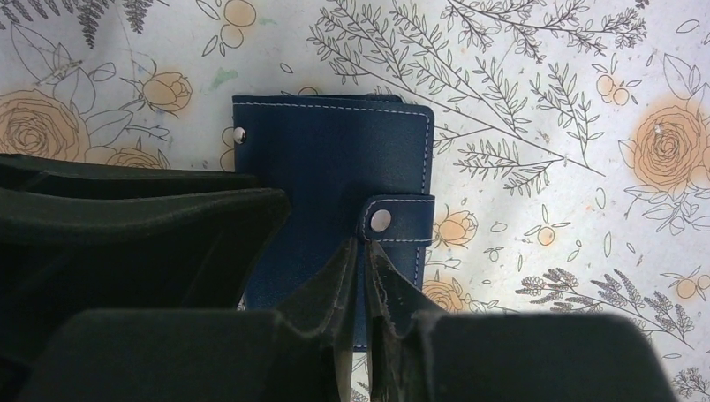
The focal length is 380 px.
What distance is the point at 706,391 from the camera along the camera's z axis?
0.21 metres

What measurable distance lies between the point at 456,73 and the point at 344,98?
5.2cm

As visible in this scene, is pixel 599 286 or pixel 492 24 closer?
pixel 492 24

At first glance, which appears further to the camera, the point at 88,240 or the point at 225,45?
the point at 225,45

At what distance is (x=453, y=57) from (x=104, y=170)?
0.464 ft

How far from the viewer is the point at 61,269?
7.2cm

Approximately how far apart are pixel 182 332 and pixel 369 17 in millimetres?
160

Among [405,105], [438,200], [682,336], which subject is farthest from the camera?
[682,336]

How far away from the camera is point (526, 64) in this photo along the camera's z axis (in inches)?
6.83

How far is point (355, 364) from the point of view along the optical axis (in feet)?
0.60

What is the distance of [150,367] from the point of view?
0.03 metres

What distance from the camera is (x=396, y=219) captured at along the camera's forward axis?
15.6cm

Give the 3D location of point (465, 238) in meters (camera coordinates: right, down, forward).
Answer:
(0.053, 0.018, 0.182)

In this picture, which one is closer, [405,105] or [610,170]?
[405,105]

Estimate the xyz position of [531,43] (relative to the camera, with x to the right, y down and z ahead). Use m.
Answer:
(0.081, -0.072, 0.172)

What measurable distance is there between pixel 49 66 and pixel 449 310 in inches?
7.95

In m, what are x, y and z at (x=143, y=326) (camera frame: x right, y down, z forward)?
(-0.019, 0.011, 0.034)

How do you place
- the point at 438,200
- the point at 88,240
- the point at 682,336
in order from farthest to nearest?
1. the point at 682,336
2. the point at 438,200
3. the point at 88,240

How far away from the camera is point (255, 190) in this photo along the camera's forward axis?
0.14 metres

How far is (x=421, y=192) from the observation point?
161mm

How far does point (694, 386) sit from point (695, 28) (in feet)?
0.63

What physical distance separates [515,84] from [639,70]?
64 millimetres

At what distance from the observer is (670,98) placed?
184mm
